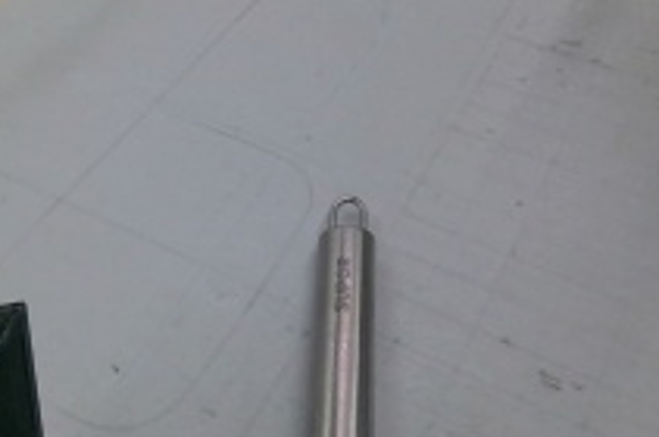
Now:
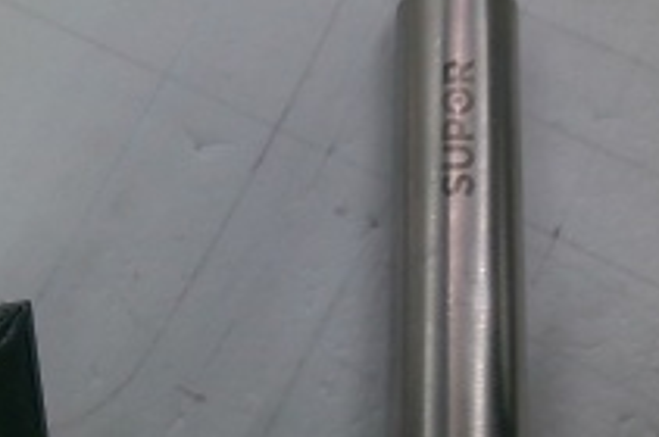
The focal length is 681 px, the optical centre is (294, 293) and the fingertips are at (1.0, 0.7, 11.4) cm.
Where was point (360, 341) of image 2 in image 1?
[297, 388]
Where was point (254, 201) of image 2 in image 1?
[246, 323]
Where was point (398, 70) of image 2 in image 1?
[318, 264]
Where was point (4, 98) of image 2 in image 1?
[122, 273]
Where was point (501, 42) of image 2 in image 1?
[366, 250]
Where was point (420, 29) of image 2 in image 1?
[328, 245]
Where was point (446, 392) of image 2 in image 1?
[335, 394]
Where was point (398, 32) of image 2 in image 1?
[319, 248]
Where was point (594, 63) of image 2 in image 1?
[416, 266]
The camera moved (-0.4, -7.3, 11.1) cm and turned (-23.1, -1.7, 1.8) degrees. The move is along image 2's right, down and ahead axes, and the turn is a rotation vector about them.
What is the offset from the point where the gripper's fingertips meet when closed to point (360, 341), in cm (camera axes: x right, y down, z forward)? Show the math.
Match in image 1: (297, 388)
Lens distortion: small
Without the rotation = (297, 388) rotated by (23.1, 1.7, -1.8) degrees = (316, 108)
Parallax in y = 108 - 341 = -233 px
Pixels from centre = 108 - 293 = -185 px
Depth = (focal length · move down - pixels from centre · move ahead) / parallax = (681 · (-7.3) - (-185) · 11.1) / (-233) = (-4971.3 - (-2053.5)) / (-233) = -2917.8 / (-233) = 12.5 cm
Right of the camera = (x - centre x) · depth / focal length = (360 - 294) · 12.5 / 681 = 1.2 cm
Down from the camera = (y - centre y) · depth / focal length = (341 - 293) · 12.5 / 681 = 0.9 cm
From the fingertips = (right, down, depth) - fingertips = (1.2, 0.9, 12.5) - (1.0, 0.7, 11.4) = (0.2, 0.2, 1.1) cm
Between the fingers? maybe
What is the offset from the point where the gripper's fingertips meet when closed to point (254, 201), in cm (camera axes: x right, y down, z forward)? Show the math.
Match in image 1: (246, 323)
Lens distortion: small
Without the rotation = (246, 323) rotated by (23.1, 1.7, -1.8) degrees = (261, 39)
Parallax in y = 39 - 201 = -162 px
Pixels from centre = 39 - 293 = -254 px
Depth = (focal length · move down - pixels from centre · move ahead) / parallax = (681 · (-7.3) - (-254) · 11.1) / (-162) = (-4971.3 - (-2819.4)) / (-162) = -2151.9 / (-162) = 13.3 cm
Right of the camera = (x - centre x) · depth / focal length = (254 - 294) · 13.3 / 681 = -0.8 cm
Down from the camera = (y - centre y) · depth / focal length = (201 - 293) · 13.3 / 681 = -1.8 cm
From the fingertips = (right, down, depth) - fingertips = (-0.8, -1.8, 13.3) - (1.0, 0.7, 11.4) = (-1.8, -2.5, 1.9) cm
Between the fingers? no
